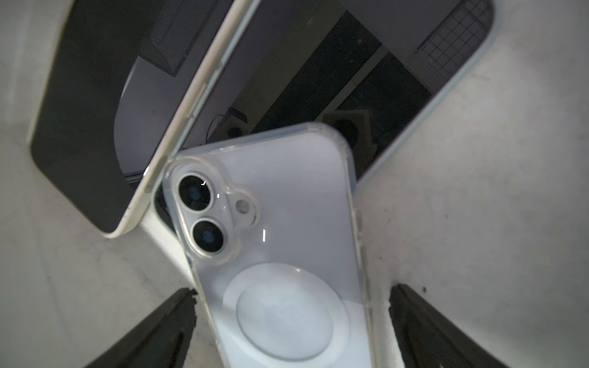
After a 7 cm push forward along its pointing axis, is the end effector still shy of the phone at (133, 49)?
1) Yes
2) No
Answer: 2
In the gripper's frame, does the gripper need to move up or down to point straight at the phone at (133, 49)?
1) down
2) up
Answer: 2
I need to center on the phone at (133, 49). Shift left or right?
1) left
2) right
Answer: 1
